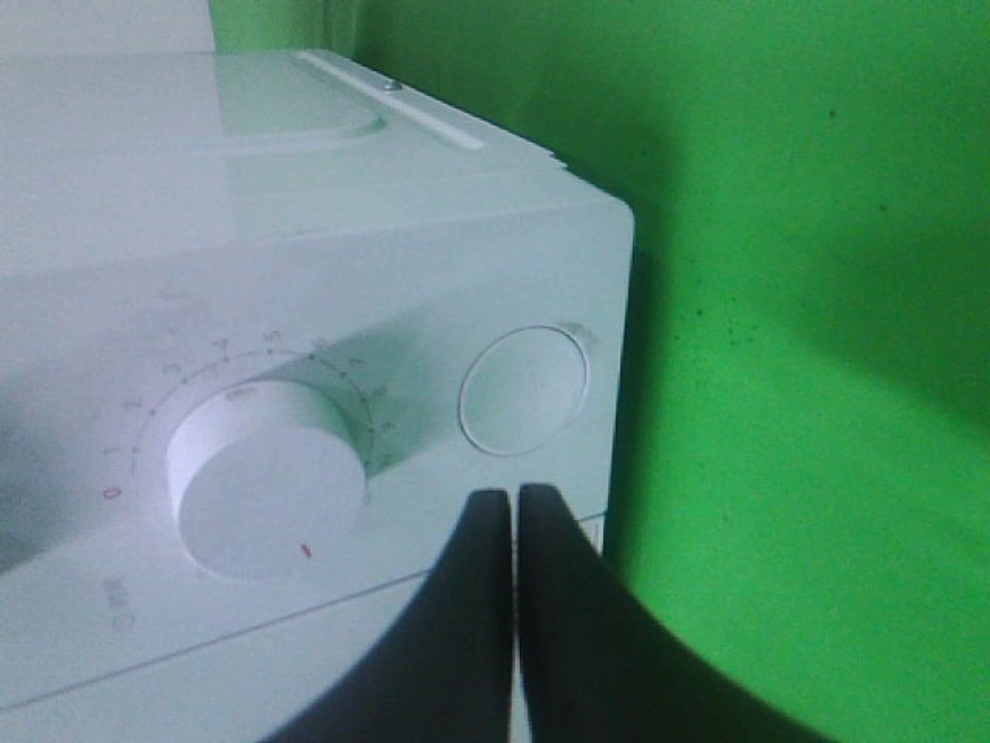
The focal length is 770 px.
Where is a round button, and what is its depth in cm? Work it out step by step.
Location: (526, 389)
Endpoints: (471, 441), (573, 339)
Apparent size = sqrt((573 - 471)^2 + (441 - 339)^2) = 144 px
Physical size: about 3.4 cm
Distance = focal length * physical size / apparent size = 770 * 3.4 / 144 = 18.2 cm
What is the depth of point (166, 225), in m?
0.15
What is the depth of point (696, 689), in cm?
7.0
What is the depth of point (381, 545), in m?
0.18
